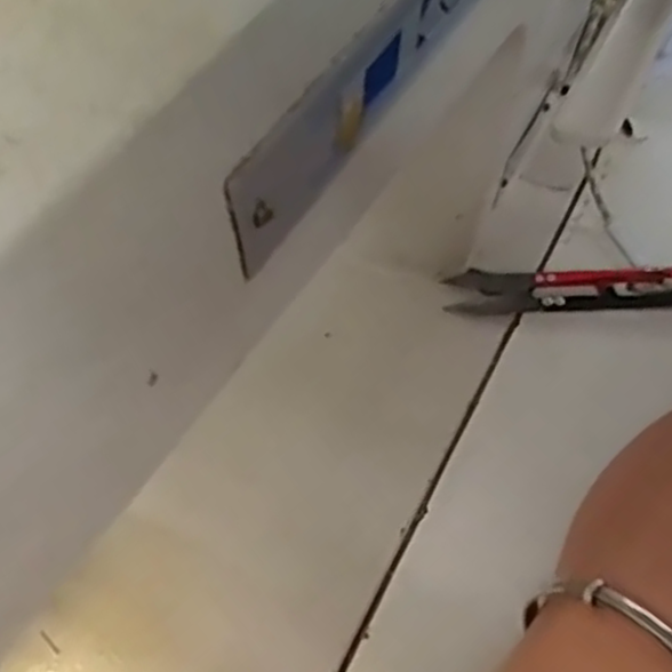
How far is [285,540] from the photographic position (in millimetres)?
302

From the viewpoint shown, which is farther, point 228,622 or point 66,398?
point 228,622

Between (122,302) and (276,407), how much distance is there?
0.216 meters

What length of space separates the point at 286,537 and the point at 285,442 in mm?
37

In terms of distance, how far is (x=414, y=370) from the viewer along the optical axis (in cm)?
34.1

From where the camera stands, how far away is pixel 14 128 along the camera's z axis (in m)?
0.100

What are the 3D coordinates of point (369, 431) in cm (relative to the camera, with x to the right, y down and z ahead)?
(1.3, 3.8, 32.7)

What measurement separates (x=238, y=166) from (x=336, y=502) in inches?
8.05

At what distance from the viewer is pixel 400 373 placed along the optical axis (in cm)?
34.0

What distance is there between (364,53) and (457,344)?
0.210 m

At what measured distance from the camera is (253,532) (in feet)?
0.989

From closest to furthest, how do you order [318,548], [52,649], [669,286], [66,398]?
[66,398]
[52,649]
[318,548]
[669,286]

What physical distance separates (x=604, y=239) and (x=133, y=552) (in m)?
0.243

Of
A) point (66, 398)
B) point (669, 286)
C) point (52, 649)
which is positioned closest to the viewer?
point (66, 398)

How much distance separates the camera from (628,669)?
0.744 feet

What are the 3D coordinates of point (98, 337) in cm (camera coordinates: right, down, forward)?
(-3.2, 0.0, 11.3)

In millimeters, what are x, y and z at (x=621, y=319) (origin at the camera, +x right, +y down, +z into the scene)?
(121, -7, 357)

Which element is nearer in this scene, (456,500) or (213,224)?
(213,224)

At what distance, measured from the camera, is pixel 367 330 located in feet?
1.132

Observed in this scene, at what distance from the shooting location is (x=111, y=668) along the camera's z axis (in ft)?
0.891

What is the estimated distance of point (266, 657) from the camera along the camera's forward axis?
27.6 cm

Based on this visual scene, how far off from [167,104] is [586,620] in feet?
0.635

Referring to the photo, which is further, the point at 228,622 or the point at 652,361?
the point at 652,361
